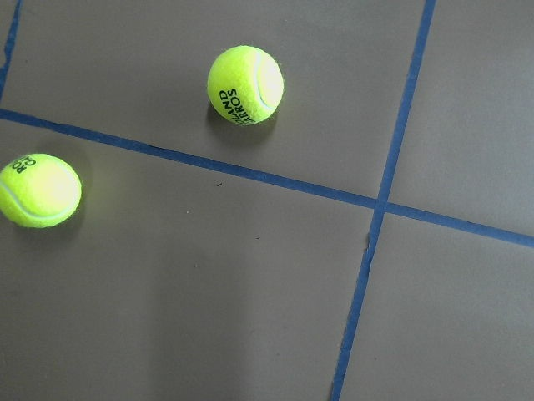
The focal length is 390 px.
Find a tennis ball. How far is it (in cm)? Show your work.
Position in the image: (39, 185)
Endpoints: (40, 154), (40, 227)
Span in the image = 227 - 154 = 73 px
Physical span: about 6.5 cm
Distance from the camera = focal length * physical span / span in the image = 390 * 6.5 / 73 = 34.7 cm
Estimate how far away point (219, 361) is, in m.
0.38
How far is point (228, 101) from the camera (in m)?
0.33
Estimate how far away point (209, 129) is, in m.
0.38
